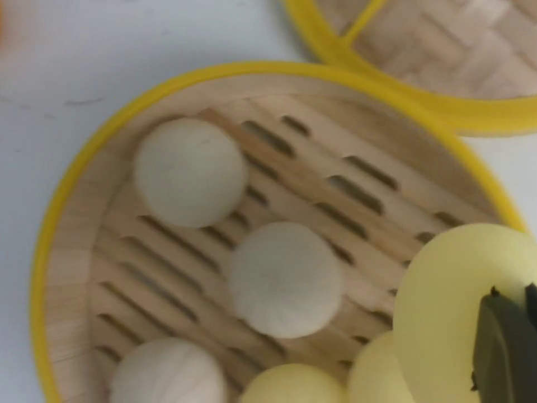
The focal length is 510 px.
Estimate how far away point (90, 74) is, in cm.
29.2
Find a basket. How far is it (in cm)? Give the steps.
Location: (364, 172)
Edges: (40, 234), (523, 228)
Size in pixels = √((523 − 40)² + (234 − 228)²) = 483 px
Real size ≈ 20.8 cm
Depth = focal length × real size ÷ size in pixels = 510 × 20.8 ÷ 483 = 22.0 cm
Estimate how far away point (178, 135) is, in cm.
21.8
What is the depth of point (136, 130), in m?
0.24
